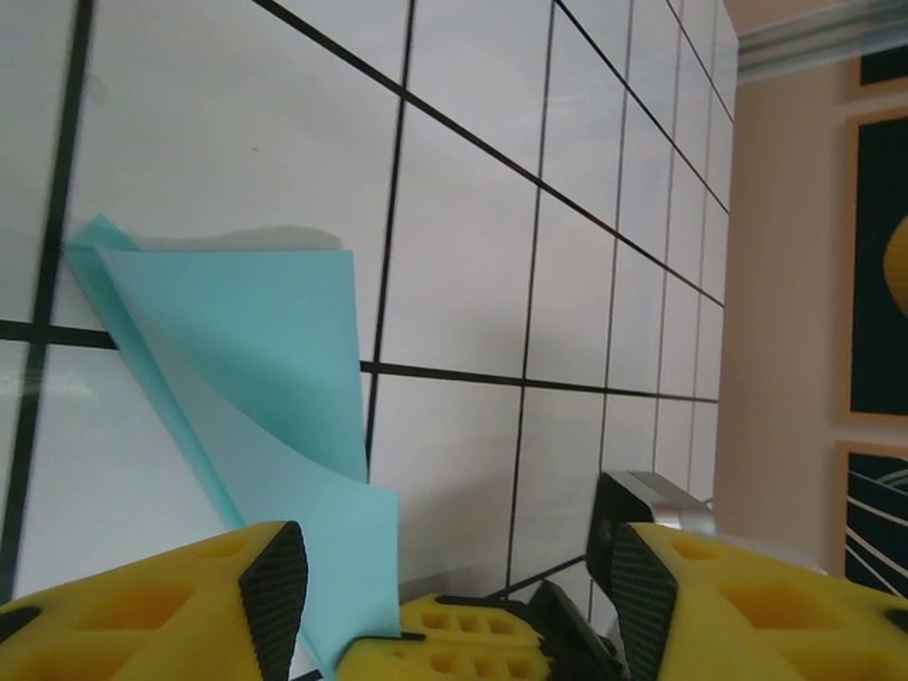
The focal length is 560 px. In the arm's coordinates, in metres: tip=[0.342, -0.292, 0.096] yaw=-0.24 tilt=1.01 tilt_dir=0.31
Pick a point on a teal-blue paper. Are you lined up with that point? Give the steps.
Teal-blue paper: pixel (237, 339)
Spot straight below the gripper: (190, 472)
Offset right in the picture ≈ 0.012 m
Offset up in the picture ≈ 0.035 m
Picture right, in the arm's axes = (cos(yaw), sin(yaw)) = (cos(-0.24), sin(-0.24)) = (0.971, -0.238)
Picture up, in the arm's axes = (-sin(yaw), cos(yaw)) = (0.238, 0.971)
Move = offset right · picture right + offset up · picture up = 0.012 · (0.971, -0.238) + 0.035 · (0.238, 0.971) = (0.020, 0.031) m
New position = tip + move = (0.342, -0.292) + (0.020, 0.031) = (0.362, -0.261) m
Distance to move = √(0.020² + 0.031²) = 0.037 m
Lined up (within 0.02 m)? 0.037 ≥ 0.02, so no
